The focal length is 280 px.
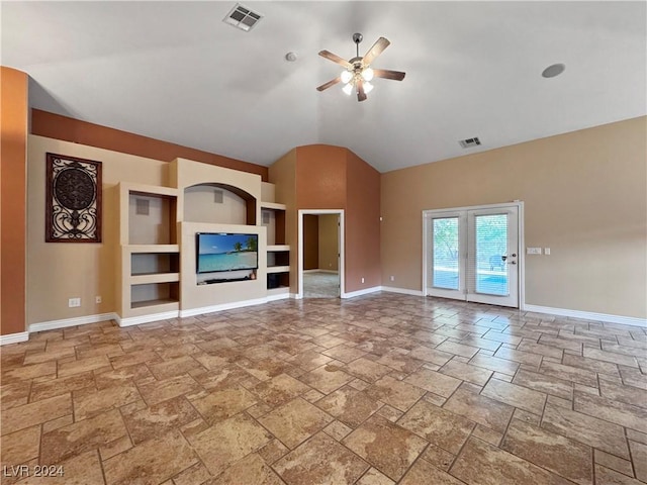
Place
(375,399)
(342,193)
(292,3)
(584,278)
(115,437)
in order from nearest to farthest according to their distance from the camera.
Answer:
(115,437) → (375,399) → (292,3) → (584,278) → (342,193)

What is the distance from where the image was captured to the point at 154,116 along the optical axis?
4828 millimetres

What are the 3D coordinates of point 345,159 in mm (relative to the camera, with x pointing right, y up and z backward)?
(519, 1992, -6617)

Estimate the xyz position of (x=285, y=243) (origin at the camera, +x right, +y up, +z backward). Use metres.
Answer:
(-0.93, -0.01, -6.80)

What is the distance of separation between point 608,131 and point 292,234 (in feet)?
19.8

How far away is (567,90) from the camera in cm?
407

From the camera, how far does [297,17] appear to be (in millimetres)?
3320

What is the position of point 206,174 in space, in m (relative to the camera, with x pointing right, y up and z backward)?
(-2.25, 1.32, -5.34)

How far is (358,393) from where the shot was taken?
7.94 feet

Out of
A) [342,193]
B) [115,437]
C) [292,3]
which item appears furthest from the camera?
[342,193]

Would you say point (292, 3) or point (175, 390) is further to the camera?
point (292, 3)

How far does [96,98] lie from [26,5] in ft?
4.81

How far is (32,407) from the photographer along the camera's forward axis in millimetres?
2225

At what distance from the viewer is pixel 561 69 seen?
3734 millimetres

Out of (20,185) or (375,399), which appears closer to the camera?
(375,399)

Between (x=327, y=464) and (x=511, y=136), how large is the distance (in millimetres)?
6096

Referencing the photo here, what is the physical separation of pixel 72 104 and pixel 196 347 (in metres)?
4.24

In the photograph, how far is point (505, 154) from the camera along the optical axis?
5.61 meters

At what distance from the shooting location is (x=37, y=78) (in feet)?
12.3

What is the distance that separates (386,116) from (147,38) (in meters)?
3.87

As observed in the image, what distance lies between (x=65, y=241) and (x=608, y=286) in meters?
8.76

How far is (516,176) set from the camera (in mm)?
5488

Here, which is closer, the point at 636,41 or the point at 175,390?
the point at 175,390
